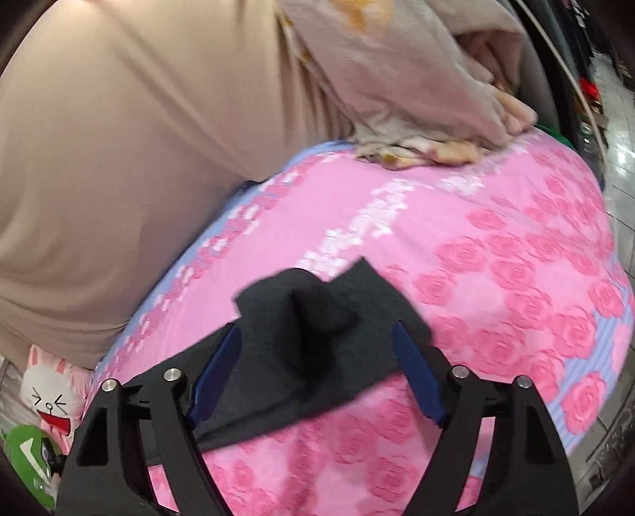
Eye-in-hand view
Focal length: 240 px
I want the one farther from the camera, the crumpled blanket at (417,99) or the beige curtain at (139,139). beige curtain
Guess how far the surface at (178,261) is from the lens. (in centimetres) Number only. 56.2
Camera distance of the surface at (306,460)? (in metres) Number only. 0.127
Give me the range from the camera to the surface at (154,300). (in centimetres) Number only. 52.3
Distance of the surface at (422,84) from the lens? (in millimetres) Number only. 244
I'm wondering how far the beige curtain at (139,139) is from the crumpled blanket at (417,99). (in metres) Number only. 0.511
